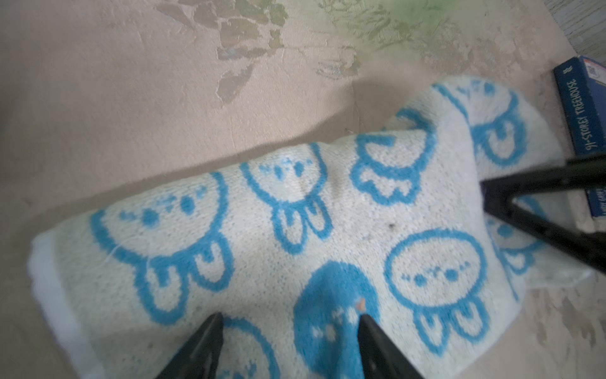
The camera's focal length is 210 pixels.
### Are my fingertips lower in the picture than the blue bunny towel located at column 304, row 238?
yes

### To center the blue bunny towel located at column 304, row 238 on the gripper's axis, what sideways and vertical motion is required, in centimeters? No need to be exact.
right: 1 / up: 2

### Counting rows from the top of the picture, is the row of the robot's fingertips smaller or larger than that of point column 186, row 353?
smaller

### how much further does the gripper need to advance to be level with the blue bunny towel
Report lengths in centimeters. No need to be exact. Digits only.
2

